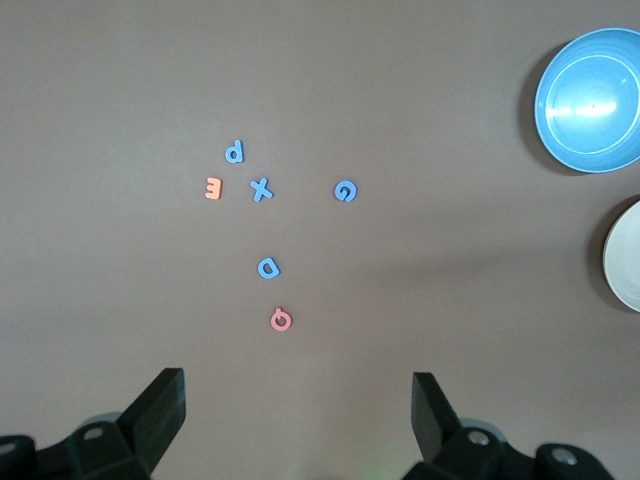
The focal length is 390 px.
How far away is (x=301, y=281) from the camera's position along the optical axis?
0.630 m

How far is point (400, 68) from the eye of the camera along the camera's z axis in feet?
1.880

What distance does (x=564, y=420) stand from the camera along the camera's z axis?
26.20 inches

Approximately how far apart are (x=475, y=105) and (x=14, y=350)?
0.856 meters

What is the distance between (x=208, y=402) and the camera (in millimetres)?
671

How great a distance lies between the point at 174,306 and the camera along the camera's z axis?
641 millimetres

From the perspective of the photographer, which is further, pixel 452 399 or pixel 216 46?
pixel 452 399

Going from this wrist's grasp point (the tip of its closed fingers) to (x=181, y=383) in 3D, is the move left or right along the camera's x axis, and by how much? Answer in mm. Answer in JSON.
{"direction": "left", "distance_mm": 45}

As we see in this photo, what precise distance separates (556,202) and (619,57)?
0.220m

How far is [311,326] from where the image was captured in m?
0.643

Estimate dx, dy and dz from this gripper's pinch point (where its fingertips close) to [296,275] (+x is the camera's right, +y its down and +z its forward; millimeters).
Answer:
(-33, -12, 464)

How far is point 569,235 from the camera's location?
0.613 m

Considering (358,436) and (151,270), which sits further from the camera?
(358,436)

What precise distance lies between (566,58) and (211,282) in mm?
633

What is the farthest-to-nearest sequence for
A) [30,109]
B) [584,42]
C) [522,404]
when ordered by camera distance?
[522,404], [30,109], [584,42]

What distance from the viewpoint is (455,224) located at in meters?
0.611

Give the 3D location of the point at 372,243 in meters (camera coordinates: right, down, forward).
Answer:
(0.078, -0.001, 0.618)

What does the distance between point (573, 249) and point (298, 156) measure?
462 mm

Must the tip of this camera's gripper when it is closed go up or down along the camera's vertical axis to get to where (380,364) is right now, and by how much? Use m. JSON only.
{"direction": "down", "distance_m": 0.140}

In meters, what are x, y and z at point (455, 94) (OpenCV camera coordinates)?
(0.198, -0.225, 0.578)

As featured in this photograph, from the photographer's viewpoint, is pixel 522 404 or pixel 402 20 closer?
pixel 402 20

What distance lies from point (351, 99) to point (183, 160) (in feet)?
0.900

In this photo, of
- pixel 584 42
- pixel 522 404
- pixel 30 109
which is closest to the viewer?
pixel 584 42

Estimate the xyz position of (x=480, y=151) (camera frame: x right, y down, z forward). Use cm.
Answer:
(24.1, -14.2, 59.2)

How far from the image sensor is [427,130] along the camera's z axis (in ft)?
1.928

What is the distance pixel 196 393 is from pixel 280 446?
176 millimetres

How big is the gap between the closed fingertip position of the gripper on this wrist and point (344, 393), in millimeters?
537
